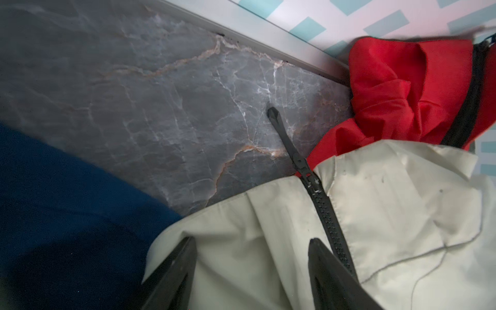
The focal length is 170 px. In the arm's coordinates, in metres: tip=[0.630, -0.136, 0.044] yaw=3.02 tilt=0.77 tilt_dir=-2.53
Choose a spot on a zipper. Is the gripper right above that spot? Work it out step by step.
Zipper: pixel (310, 181)
Spot straight below the gripper: (228, 232)
Gap right in the image ≈ 0.056 m
Gap up in the image ≈ 0.030 m
Image right, in the arm's axes = (cos(yaw), sin(yaw)) = (cos(3.02), sin(3.02)) = (-0.993, 0.121)
Image up, in the arm's axes = (-sin(yaw), cos(yaw)) = (-0.121, -0.993)
Move = gap right × image right + gap up × image up = 0.056 × (-0.993, 0.121) + 0.030 × (-0.121, -0.993) = (-0.059, -0.023) m
Goal = tip + move = (0.630, -0.136) + (-0.059, -0.023) = (0.571, -0.159) m
Distance to move = √((-0.059)² + (-0.023)²) = 0.063 m
Lined up (within 0.02 m)? 0.063 ≥ 0.02, so no
